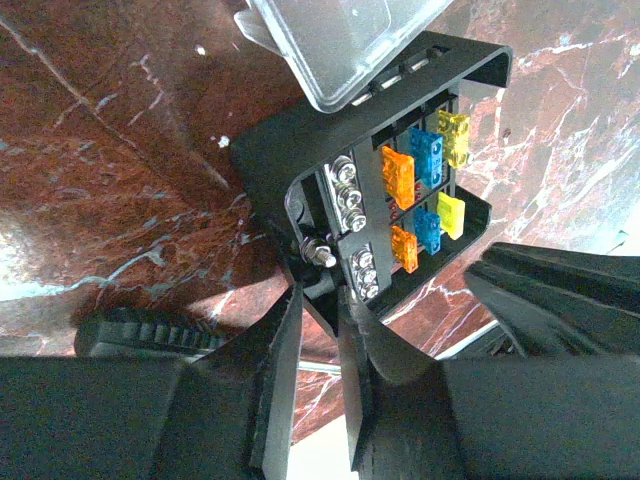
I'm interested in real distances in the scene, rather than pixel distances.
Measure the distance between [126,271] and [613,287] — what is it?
0.462 feet

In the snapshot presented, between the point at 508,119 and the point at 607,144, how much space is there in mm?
173

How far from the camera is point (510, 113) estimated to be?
199mm

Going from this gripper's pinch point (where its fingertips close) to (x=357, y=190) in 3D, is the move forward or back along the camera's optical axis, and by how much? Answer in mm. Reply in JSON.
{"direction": "back", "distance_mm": 31}

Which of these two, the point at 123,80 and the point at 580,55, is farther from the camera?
the point at 580,55

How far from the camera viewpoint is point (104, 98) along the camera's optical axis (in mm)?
89

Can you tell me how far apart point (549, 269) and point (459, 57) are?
7.3cm

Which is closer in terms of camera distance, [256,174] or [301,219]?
[256,174]

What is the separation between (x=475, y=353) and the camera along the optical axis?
0.38 m

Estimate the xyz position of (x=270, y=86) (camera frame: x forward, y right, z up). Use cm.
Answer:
(11.2, -1.5, 4.5)

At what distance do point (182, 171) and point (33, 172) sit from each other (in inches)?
1.36

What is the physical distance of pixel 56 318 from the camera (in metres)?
0.11

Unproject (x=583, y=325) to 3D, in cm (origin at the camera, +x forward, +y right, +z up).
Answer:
(10.4, 7.0, -2.3)

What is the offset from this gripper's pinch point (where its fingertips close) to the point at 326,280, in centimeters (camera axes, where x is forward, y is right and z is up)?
(0.1, 0.8, 0.3)

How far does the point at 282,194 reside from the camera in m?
0.09

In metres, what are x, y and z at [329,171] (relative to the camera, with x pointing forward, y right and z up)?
(0.111, 0.002, 0.020)

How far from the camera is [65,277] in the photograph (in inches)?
4.14

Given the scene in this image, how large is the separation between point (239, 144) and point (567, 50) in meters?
0.19

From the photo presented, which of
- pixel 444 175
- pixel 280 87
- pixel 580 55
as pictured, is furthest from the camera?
pixel 580 55

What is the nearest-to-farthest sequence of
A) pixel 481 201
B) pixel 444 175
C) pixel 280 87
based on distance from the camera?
pixel 280 87 < pixel 444 175 < pixel 481 201

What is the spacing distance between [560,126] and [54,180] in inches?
10.49

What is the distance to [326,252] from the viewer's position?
0.423 feet

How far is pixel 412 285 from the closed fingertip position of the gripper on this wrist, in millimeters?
46

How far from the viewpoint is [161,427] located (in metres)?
0.04

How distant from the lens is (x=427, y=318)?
0.890 ft

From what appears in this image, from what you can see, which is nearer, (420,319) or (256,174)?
(256,174)

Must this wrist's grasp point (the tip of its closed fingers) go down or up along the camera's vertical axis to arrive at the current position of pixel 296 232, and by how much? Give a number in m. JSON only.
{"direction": "up", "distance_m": 0.020}
